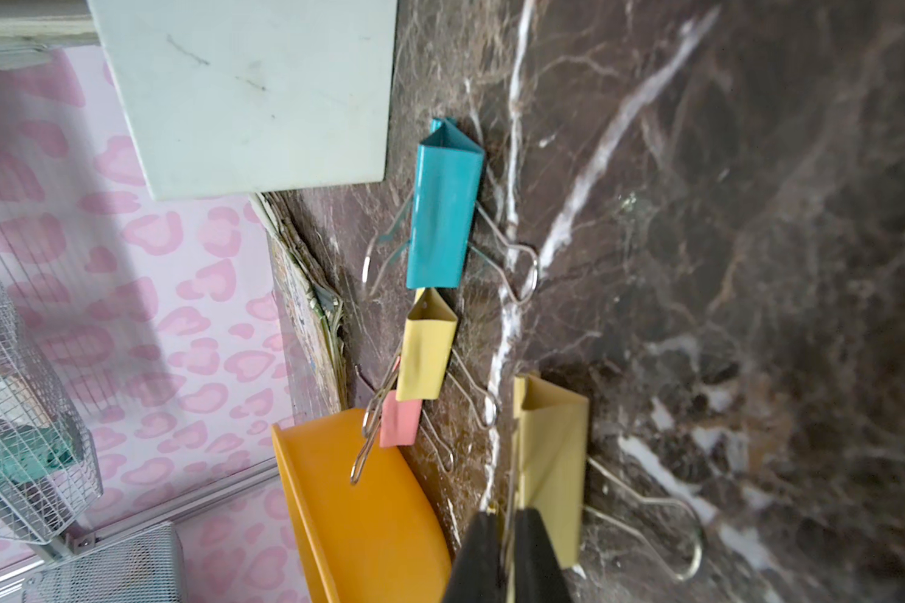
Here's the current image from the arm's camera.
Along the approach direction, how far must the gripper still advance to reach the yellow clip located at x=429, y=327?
7.8 cm

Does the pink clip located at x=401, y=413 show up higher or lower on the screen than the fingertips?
Higher

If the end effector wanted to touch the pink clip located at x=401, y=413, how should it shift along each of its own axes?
Left by 5.3 cm; down by 5.8 cm; forward by 10.6 cm

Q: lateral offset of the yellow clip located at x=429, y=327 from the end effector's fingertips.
Left by 2.9 cm

